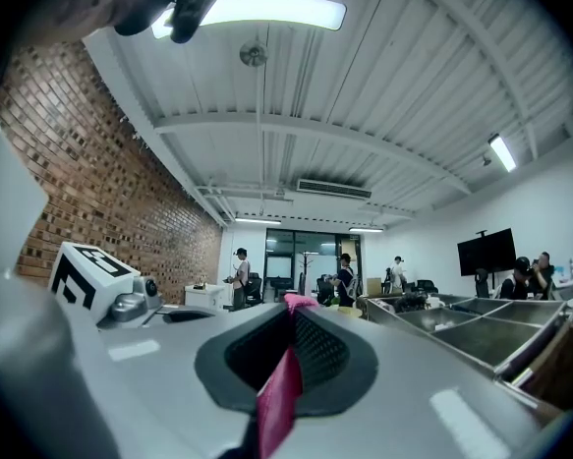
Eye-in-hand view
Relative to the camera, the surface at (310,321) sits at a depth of 9.2 cm.
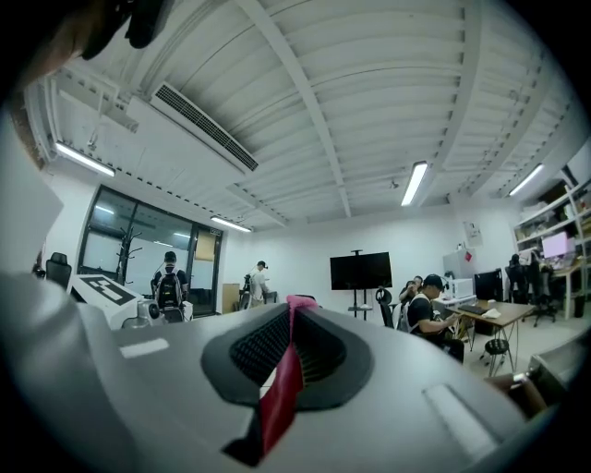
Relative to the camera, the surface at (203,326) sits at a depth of 6.0 cm.
